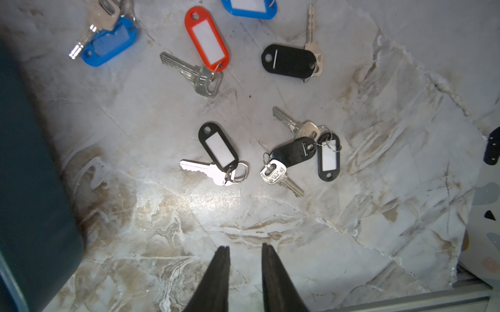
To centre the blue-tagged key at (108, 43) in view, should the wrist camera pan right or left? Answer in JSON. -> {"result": "left"}
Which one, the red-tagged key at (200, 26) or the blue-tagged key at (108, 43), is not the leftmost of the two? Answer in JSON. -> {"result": "the red-tagged key"}
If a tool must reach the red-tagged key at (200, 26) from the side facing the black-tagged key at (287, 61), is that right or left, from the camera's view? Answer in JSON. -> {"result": "right"}
